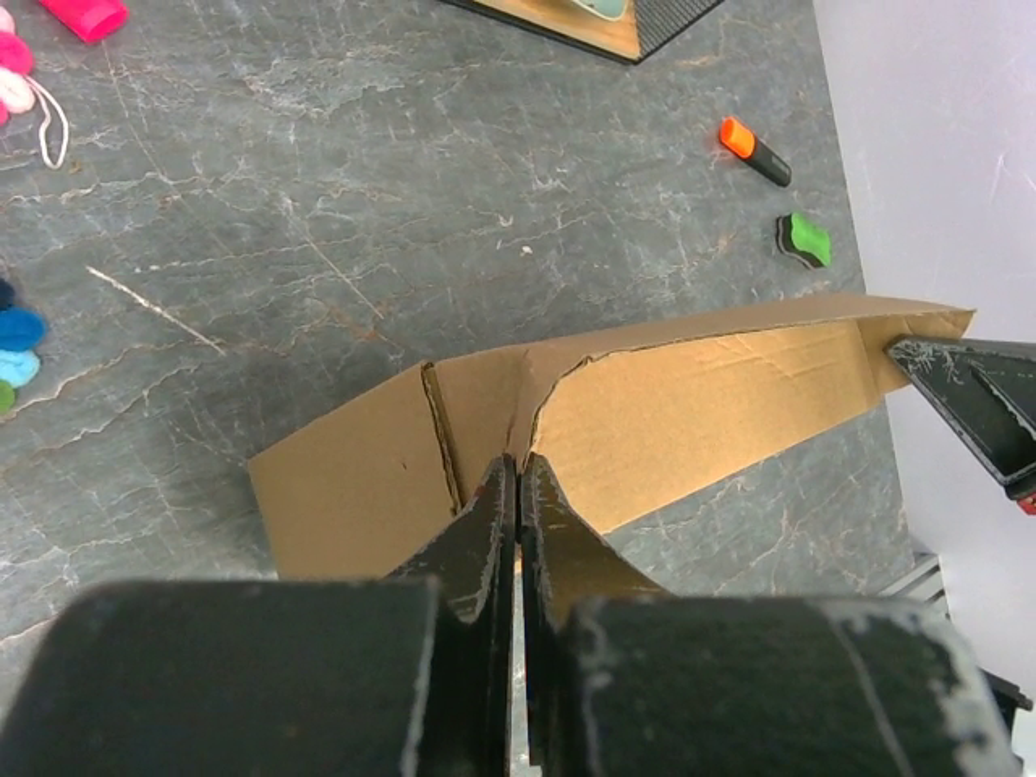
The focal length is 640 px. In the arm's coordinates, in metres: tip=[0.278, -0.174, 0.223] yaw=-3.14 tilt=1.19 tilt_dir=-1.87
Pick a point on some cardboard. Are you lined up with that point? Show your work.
Cardboard: at (641, 413)
Spot straight below the gripper: (420, 481)
Error right in the image ~ 0.069 m
Error up in the image ~ 0.024 m
Image right, in the arm's axes = (cos(yaw), sin(yaw)) = (cos(-3.14), sin(-3.14)) = (-1.000, -0.002)
Image up, in the arm's axes = (-sin(yaw), cos(yaw)) = (0.002, -1.000)
Move = error right * image right + error up * image up = 0.069 * (-1.000, -0.002) + 0.024 * (0.002, -1.000) = (-0.069, -0.024) m
Target = tip + move = (0.278, -0.174) + (-0.069, -0.024) = (0.209, -0.198) m
Distance to move = sqrt((-0.069)**2 + (-0.024)**2) = 0.073 m
Lined up (within 0.02 m)? 0.073 >= 0.02, so no
